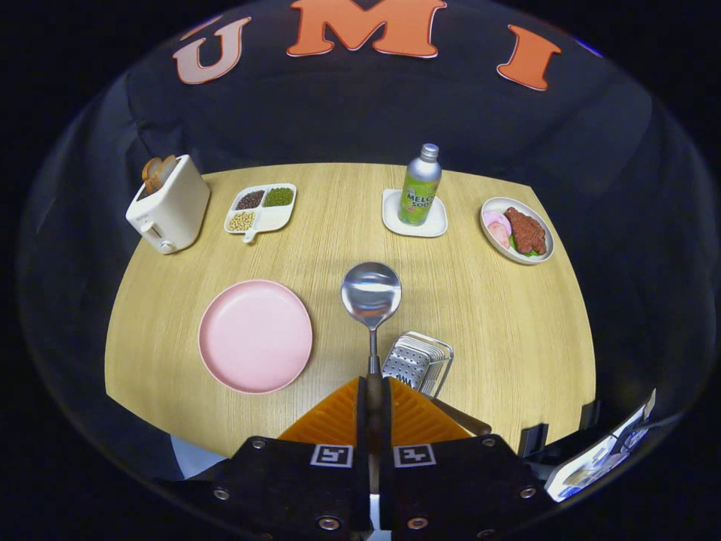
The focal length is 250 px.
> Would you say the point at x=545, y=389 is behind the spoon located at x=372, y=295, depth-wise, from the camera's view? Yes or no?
yes
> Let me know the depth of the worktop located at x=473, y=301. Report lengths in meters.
approximately 0.394 meters
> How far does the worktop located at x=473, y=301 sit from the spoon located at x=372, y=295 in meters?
approximately 0.295 meters
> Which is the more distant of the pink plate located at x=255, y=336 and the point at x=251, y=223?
the point at x=251, y=223
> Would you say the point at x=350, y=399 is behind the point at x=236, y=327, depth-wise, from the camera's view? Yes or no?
no
